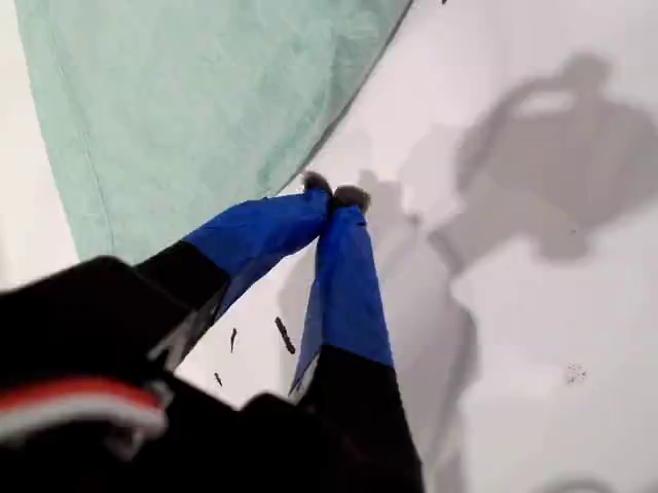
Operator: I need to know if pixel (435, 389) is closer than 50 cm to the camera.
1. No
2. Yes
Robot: 2.
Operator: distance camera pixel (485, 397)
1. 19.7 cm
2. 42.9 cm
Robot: 1.
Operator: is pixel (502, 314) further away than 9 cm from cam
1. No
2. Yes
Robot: 2.
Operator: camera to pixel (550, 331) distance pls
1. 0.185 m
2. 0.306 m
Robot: 1.
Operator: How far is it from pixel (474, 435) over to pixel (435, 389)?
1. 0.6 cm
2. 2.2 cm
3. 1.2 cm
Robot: 2.
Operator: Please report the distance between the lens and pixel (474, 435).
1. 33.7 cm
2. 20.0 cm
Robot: 2.
